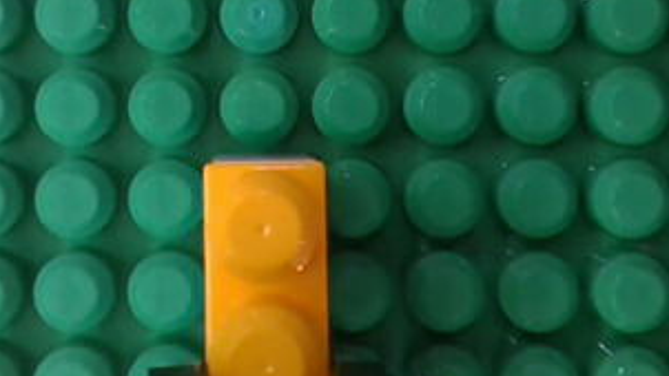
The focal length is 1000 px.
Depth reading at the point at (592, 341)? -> 0.354 metres.
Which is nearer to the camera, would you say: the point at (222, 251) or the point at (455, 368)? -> The point at (222, 251).
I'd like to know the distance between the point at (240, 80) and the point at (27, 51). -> 0.075 metres.
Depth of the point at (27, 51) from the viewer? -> 0.338 metres.
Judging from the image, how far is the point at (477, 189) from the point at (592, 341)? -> 0.066 metres.
